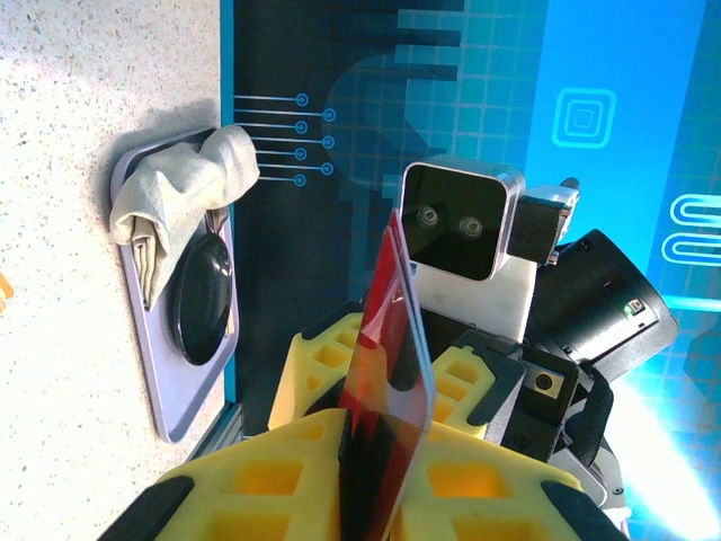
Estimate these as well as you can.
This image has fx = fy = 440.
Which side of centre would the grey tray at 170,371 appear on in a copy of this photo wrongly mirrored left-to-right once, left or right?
right
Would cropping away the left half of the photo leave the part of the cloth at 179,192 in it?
no
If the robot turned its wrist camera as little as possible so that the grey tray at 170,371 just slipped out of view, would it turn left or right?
right
